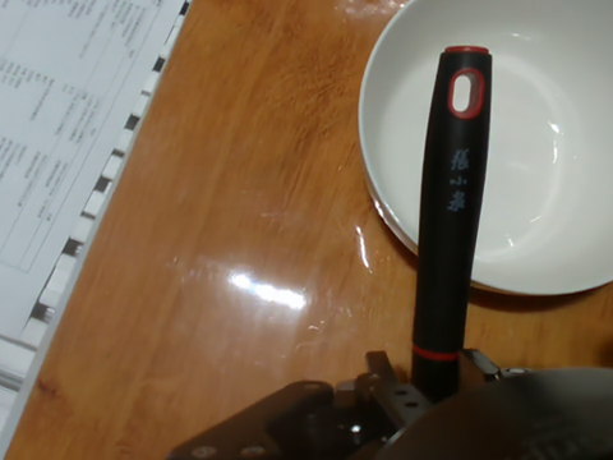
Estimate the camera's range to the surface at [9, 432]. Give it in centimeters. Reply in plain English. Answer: From the lens, the surface at [9, 432] is about 36.2 centimeters away.
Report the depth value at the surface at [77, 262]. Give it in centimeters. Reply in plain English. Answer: The surface at [77, 262] has a depth from the camera of 38.1 centimeters.
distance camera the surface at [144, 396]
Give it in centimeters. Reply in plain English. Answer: The surface at [144, 396] has a depth from the camera of 36.2 centimeters.
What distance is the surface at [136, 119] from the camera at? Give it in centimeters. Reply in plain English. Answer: Looking through the camera, the surface at [136, 119] is about 39.8 centimeters away.
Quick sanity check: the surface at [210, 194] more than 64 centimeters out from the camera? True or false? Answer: false
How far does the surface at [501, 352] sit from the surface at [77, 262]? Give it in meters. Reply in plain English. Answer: A string stretched from the surface at [77, 262] to the surface at [501, 352] would measure 0.277 meters.
